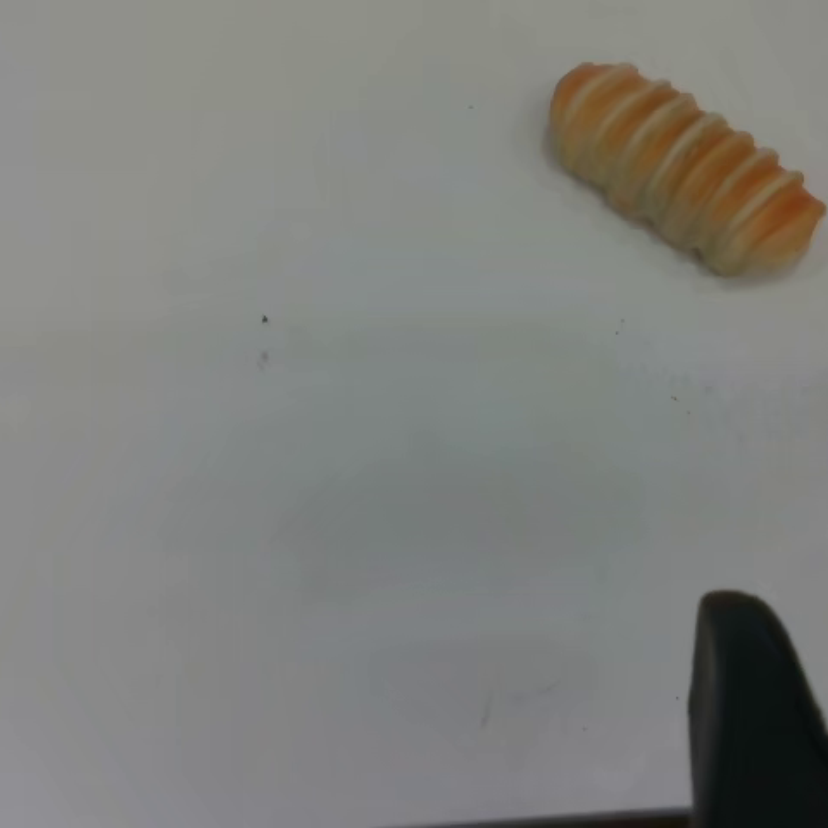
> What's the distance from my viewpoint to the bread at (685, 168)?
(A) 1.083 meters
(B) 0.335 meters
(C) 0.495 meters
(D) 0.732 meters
C
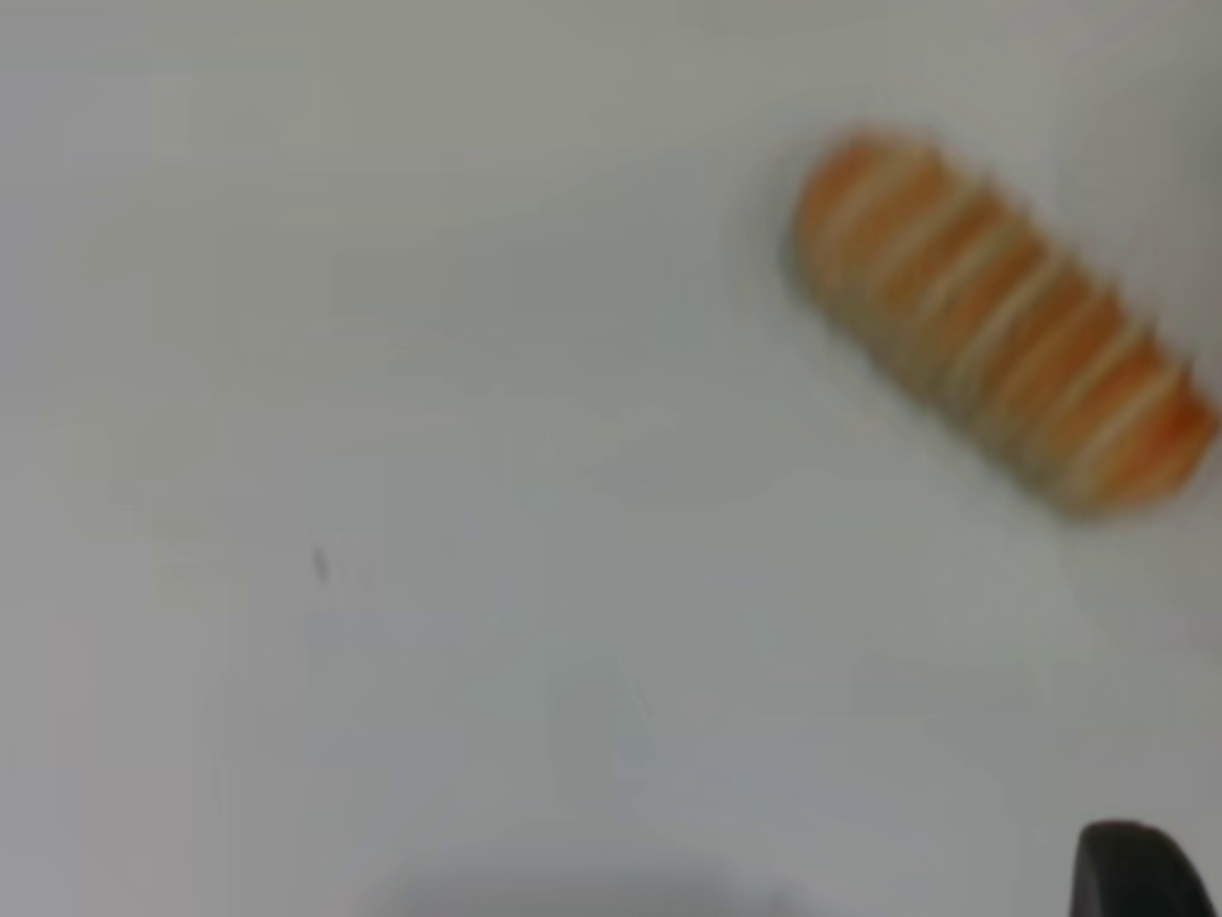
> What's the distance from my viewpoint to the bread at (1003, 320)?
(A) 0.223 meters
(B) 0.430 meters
B
